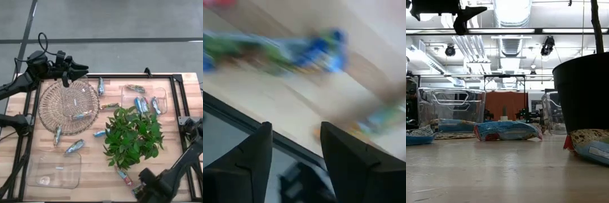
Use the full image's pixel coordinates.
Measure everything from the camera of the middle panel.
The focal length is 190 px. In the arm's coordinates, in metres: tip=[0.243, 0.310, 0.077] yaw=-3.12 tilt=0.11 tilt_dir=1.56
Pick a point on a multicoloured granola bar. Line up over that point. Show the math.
Multicoloured granola bar: pixel (267, 51)
Spot straight below the gripper: (294, 80)
Error right in the picture ≈ -0.023 m
Error up in the picture ≈ 0.035 m
Picture right, in the arm's axes = (cos(yaw), sin(yaw)) = (cos(-3.12), sin(-3.12)) = (-1.000, -0.022)
Picture up, in the arm's axes = (-sin(yaw), cos(yaw)) = (0.022, -1.000)
Move = error right · picture right + error up · picture up = -0.023 · (-1.000, -0.022) + 0.035 · (0.022, -1.000) = (0.024, -0.034) m
Goal = tip + move = (0.243, 0.310) + (0.024, -0.034) = (0.267, 0.276) m
Distance to move = √(0.024² + (-0.034)²) = 0.042 m
Lined up to begin with (within 0.02 m)? 0.042 ≥ 0.02, so no
